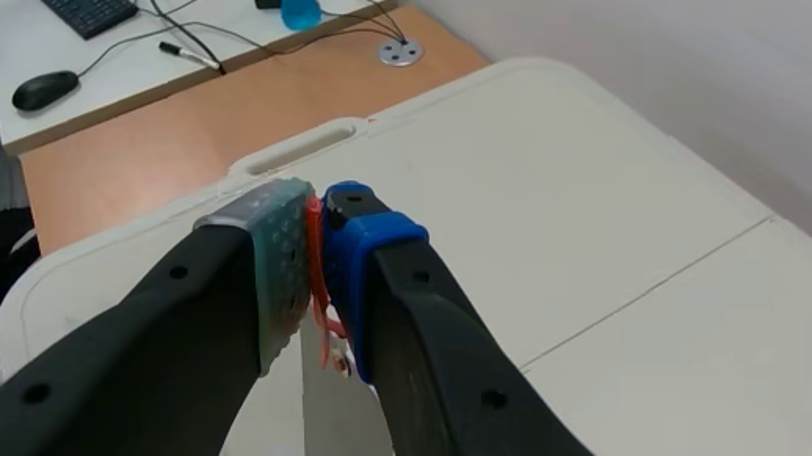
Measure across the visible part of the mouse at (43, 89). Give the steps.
Actual size ≈ 10.2 cm
Edge pixels: (15, 104), (75, 74)
Apparent size = √((75 − 15)² + (104 − 74)²) = 67 px
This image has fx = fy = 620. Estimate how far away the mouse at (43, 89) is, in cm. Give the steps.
Depth = focal length × actual size / apparent size = 620 × 10.2 / 67 = 94.4 cm
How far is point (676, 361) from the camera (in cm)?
38.6
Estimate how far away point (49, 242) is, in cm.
79.7
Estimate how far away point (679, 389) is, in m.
0.373
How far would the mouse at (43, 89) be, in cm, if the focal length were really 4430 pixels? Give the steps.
Depth = focal length × actual size / apparent size = 4430 × 10.2 / 67 = 674.4 cm
